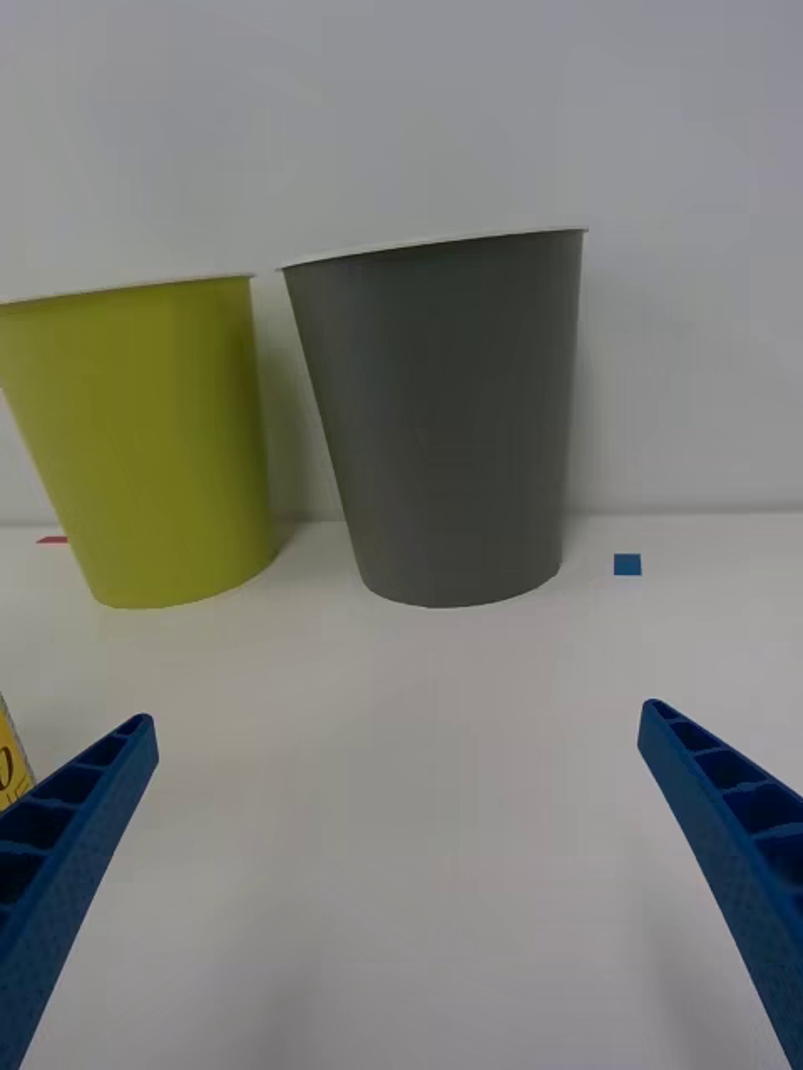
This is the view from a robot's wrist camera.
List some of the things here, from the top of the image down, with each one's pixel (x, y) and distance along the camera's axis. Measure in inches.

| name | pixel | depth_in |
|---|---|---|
| dark gray cup | [442, 370] | 15.0 |
| yellow-green cup | [136, 408] | 17.2 |

